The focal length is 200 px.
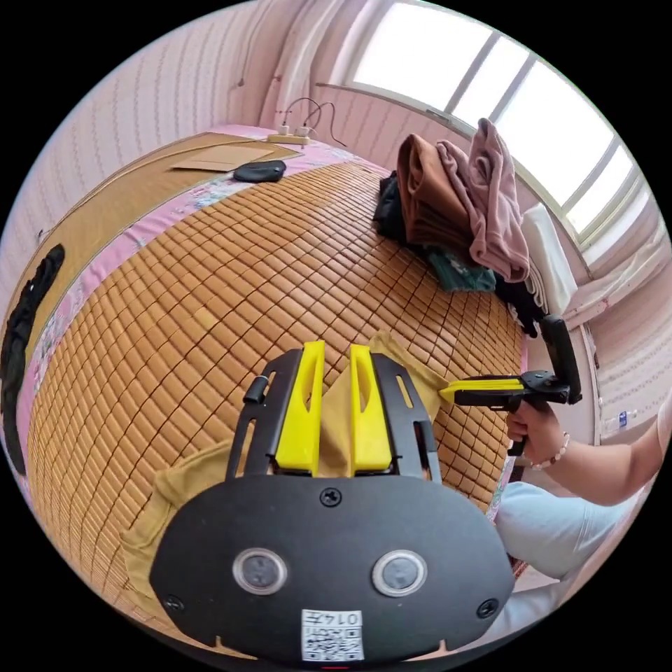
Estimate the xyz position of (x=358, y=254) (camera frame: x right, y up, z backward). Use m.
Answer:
(0.035, 0.175, -0.374)

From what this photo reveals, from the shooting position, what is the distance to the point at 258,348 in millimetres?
252

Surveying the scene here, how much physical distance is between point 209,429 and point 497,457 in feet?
1.692

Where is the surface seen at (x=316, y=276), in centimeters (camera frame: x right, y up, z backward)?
(-4.0, 11.1, -32.4)

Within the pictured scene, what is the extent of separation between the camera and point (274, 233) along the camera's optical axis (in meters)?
0.343

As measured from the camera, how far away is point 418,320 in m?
0.349

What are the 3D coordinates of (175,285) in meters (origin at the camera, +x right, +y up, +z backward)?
(-0.270, 0.092, -0.247)

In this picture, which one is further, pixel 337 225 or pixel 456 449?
pixel 337 225

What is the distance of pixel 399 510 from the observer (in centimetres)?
4.1

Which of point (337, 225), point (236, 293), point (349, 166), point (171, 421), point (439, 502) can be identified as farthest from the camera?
point (349, 166)

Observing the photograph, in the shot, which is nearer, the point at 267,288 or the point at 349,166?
the point at 267,288

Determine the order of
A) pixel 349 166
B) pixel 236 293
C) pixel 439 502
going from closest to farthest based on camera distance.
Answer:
pixel 439 502 → pixel 236 293 → pixel 349 166

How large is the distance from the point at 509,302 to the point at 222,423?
776 millimetres

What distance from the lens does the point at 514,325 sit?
0.475 metres

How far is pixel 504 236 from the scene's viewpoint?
0.908ft

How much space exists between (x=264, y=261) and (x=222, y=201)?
0.253 metres

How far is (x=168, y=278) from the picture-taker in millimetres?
247

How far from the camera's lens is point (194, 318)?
24.0 centimetres

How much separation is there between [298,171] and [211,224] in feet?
1.212

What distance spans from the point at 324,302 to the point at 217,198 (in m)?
0.405

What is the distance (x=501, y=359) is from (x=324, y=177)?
0.726 m

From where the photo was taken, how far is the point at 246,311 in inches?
10.45
